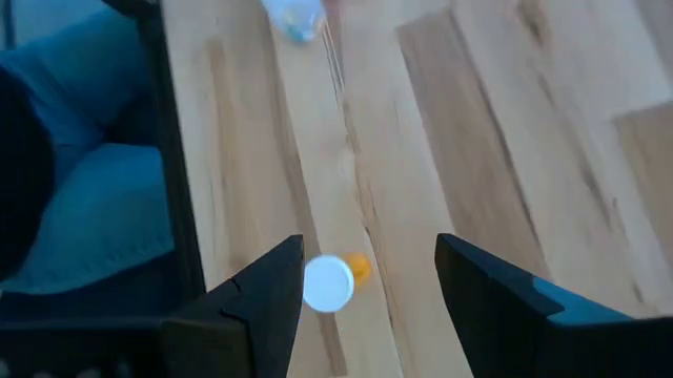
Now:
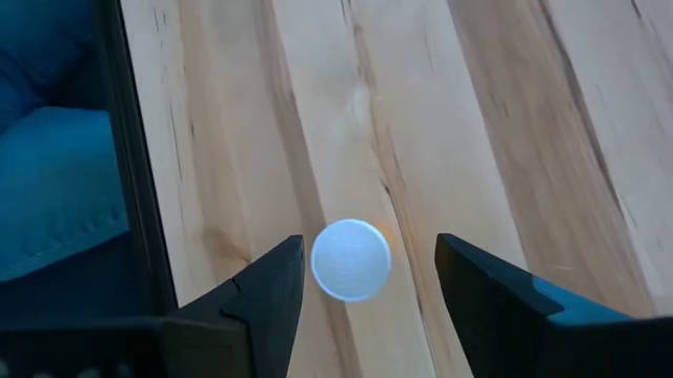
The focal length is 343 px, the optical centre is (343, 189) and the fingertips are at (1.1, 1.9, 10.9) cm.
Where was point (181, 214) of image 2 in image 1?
[214, 243]
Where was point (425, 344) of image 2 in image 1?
[395, 351]
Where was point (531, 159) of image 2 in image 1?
[475, 207]
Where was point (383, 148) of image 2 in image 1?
[364, 199]
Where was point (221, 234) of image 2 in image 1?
[243, 260]
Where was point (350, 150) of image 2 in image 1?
[340, 200]
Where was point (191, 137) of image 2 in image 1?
[223, 188]
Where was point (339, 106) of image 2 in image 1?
[332, 167]
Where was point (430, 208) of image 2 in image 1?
[399, 245]
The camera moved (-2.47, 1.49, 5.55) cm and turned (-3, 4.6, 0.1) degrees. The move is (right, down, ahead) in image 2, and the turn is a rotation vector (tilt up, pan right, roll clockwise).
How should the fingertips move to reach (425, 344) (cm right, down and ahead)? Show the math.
In image 1: (395, 351)
Lens distortion: small
Without the rotation = (395, 351) rotated by (3, -4.6, -0.1) degrees = (367, 328)
Shift in x = 367 - 425 = -58 px
Pixels from centre = 367 - 343 = 24 px
Depth = (focal length × move right - pixels from centre × move ahead) / shift = (343 × (-2.47) - 24 × 5.55) / (-58) = (-847.21 - 133.2) / (-58) = -980.41 / (-58) = 16.9 cm
Right of the camera = (x - centre x) × depth / focal length = (425 - 343) × 16.9 / 343 = 4.0 cm
Down from the camera = (y - centre y) × depth / focal length = (344 - 189) × 16.9 / 343 = 7.6 cm
Offset = (right, down, depth) - fingertips = (4.0, 7.6, 16.9) - (1.1, 1.9, 10.9) = (2.9, 5.7, 6.0) cm
Between the fingers? no
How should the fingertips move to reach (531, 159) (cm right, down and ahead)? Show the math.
In image 1: (475, 207)
Lens distortion: small
Without the rotation = (475, 207) rotated by (3, -4.6, -0.1) degrees = (444, 189)
Shift in x = 444 - 531 = -87 px
Pixels from centre = 444 - 343 = 101 px
Depth = (focal length × move right - pixels from centre × move ahead) / shift = (343 × (-2.47) - 101 × 5.55) / (-87) = (-847.21 - 560.55) / (-87) = -1407.76 / (-87) = 16.2 cm
Right of the camera = (x - centre x) × depth / focal length = (531 - 343) × 16.2 / 343 = 8.9 cm
Down from the camera = (y - centre y) × depth / focal length = (159 - 189) × 16.2 / 343 = -1.4 cm
Offset = (right, down, depth) - fingertips = (8.9, -1.4, 16.2) - (1.1, 1.9, 10.9) = (7.8, -3.3, 5.3) cm
Between the fingers? no
